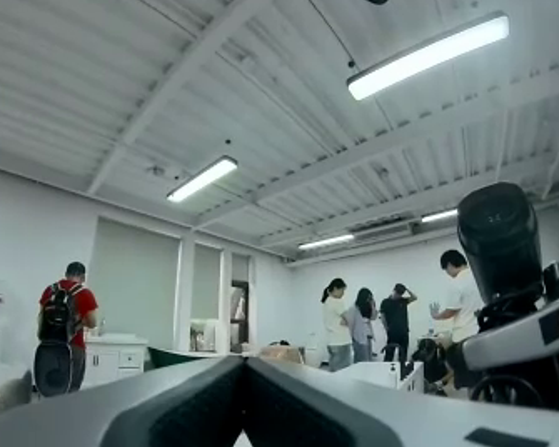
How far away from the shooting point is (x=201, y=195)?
3610 millimetres

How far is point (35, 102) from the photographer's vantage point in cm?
158.0

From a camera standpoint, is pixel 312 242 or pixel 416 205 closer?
pixel 416 205

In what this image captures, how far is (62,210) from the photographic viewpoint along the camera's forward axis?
105.85 inches

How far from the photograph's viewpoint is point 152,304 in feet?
11.502

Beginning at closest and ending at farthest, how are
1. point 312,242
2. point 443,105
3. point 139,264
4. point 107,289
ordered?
point 443,105, point 107,289, point 139,264, point 312,242

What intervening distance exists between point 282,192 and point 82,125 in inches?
96.09

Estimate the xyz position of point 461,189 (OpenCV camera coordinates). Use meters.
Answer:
(2.711, -0.530, 3.424)

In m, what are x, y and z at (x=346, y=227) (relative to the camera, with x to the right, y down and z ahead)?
(1.264, 0.073, 4.763)

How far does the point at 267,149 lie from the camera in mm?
2742

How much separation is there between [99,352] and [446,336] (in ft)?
17.303

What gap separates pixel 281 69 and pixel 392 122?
4.232 feet

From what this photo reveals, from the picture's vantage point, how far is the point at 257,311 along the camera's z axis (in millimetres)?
4687

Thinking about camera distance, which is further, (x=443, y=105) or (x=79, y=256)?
(x=79, y=256)

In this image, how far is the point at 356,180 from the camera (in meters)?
3.444

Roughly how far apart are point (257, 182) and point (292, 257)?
7.721ft

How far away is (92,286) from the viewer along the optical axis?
2823 millimetres

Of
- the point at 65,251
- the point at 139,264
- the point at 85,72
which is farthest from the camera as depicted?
the point at 139,264

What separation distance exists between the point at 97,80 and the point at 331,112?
2066 mm

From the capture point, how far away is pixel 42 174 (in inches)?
93.43

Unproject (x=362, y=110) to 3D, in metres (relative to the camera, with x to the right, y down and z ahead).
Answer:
(0.798, -1.058, 2.274)

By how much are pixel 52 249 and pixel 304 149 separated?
3.424 m

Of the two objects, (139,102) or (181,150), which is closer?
(139,102)
